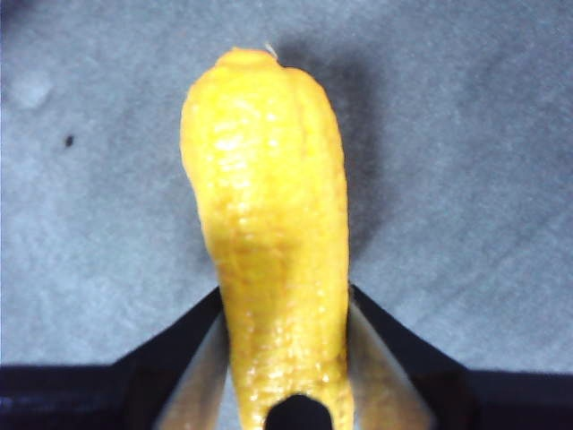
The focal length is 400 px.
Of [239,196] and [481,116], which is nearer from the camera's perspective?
[239,196]

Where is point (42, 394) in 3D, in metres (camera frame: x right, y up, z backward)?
(-0.033, -0.024, -0.053)

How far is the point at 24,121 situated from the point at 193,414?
0.106 metres

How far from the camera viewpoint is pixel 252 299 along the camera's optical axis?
0.327 feet

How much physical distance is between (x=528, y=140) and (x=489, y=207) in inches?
0.97

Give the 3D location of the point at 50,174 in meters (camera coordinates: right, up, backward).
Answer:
(-0.080, 0.013, -0.134)

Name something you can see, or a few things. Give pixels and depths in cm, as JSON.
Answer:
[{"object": "corn", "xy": [268, 261], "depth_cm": 9.7}]

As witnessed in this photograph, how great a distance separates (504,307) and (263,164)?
0.105 m

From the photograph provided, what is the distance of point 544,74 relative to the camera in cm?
12.7

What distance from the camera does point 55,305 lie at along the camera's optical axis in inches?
5.63

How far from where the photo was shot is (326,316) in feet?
0.339

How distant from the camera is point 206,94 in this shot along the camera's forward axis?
0.306ft

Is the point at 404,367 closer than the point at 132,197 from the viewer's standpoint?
Yes

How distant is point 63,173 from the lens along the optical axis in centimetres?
13.4

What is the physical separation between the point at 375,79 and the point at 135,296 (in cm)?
10.9

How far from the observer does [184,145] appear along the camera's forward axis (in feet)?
0.326

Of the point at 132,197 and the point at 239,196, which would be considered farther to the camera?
the point at 132,197

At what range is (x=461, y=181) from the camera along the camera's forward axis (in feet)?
0.439
